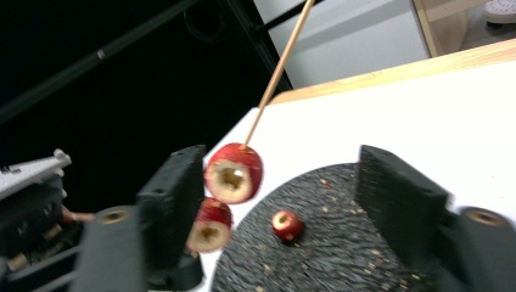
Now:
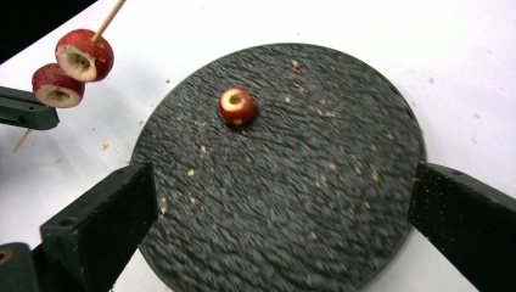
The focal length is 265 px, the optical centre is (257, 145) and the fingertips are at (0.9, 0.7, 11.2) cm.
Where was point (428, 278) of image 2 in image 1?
out of view
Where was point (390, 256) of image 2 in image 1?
out of view
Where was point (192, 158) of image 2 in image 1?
[259, 277]
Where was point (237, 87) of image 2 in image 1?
[284, 210]
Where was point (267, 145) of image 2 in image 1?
[317, 250]
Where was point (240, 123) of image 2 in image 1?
[292, 238]
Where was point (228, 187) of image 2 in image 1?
out of view
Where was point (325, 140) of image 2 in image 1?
[364, 232]
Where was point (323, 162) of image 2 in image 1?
[367, 251]
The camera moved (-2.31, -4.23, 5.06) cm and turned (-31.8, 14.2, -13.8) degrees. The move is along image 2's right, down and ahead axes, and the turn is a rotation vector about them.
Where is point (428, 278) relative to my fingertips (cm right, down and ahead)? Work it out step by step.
Match in image 1: out of view, so can't triangulate
Estimated depth ≈ 14.9 cm
Right of the camera ≈ 9.8 cm
Down from the camera ≈ 7.5 cm
Offset = (right, down, depth) − fingertips = (9.8, 7.5, 14.9) − (0.9, 0.7, 11.2) = (8.9, 6.8, 3.7) cm
Is that point where the fingertips would close? no
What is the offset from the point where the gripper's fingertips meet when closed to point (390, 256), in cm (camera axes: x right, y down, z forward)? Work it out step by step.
Match in image 1: out of view, so can't triangulate
Estimated depth ≈ 13.8 cm
Right of the camera = (x − centre x) × depth ÷ focal length = (390 − 257) × 13.8 ÷ 265 = 6.9 cm
Down from the camera = (y − centre y) × depth ÷ focal length = (256 − 145) × 13.8 ÷ 265 = 5.8 cm
Offset = (right, down, depth) − fingertips = (6.9, 5.8, 13.8) − (0.9, 0.7, 11.2) = (6.0, 5.1, 2.6) cm
Is that point where the fingertips would close? no
